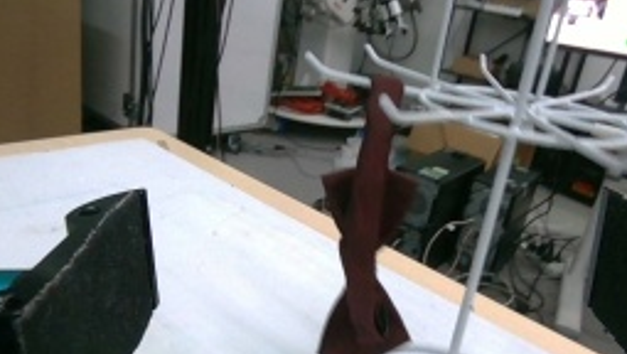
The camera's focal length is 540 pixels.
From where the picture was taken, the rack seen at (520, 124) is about 0.25 m away.
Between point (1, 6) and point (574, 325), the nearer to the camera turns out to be point (574, 325).
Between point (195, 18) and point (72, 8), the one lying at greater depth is point (72, 8).
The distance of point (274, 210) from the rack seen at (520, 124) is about 0.37 m.
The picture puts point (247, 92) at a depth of 2.70 m.
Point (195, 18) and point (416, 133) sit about 1.68 m from each other.
